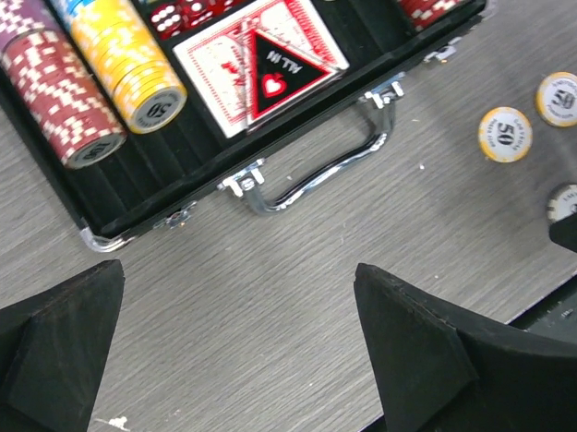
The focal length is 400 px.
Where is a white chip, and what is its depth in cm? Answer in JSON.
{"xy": [563, 92], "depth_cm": 28.8}
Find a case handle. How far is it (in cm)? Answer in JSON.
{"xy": [378, 99], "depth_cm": 24.5}
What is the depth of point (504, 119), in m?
0.284
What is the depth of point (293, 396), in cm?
26.9
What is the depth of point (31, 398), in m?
0.086
